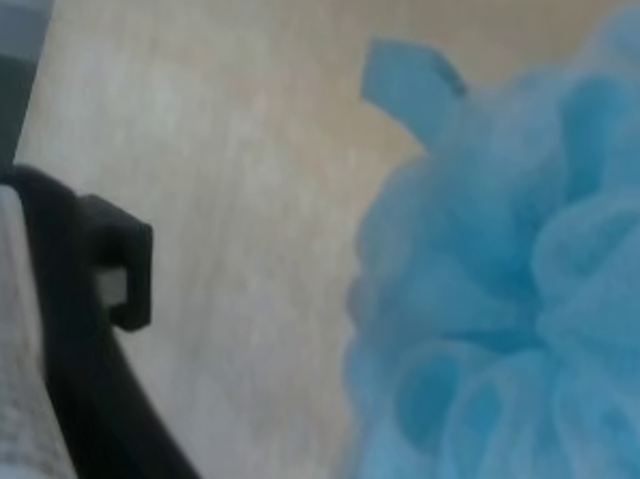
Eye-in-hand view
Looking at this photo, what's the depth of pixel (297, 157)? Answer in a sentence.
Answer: The depth of pixel (297, 157) is 440mm.
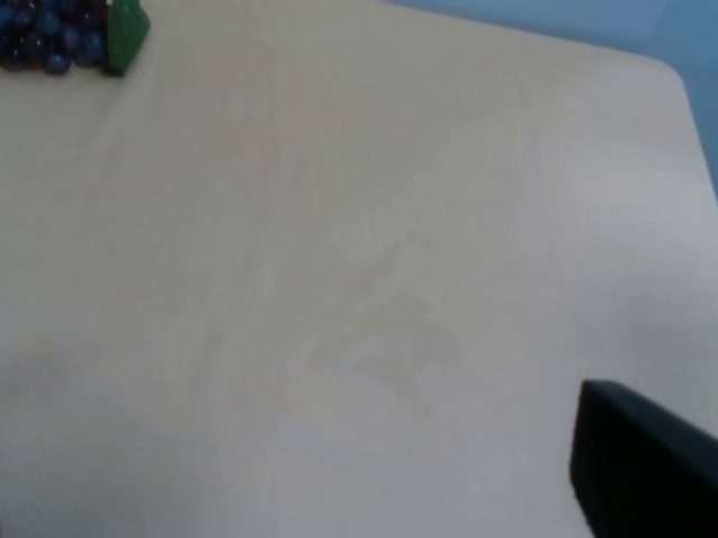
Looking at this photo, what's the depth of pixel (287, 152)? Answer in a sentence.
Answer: The depth of pixel (287, 152) is 480mm.
